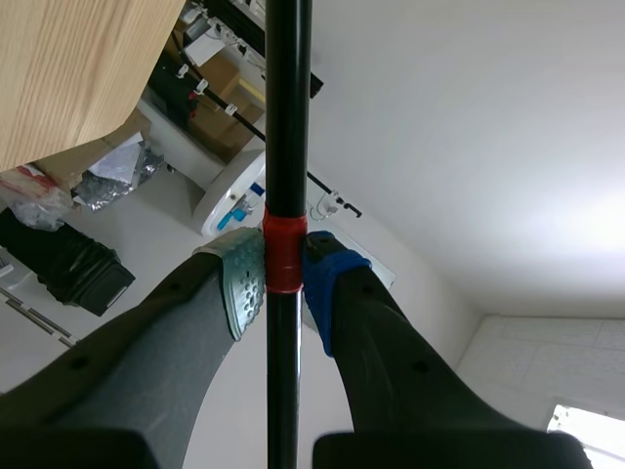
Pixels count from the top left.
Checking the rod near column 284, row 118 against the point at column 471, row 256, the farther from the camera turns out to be the point at column 471, row 256.
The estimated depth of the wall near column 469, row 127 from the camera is 146 cm.
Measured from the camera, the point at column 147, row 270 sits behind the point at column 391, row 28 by 88 cm.
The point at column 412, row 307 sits 253 cm from the camera.
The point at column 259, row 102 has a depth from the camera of 222 cm.
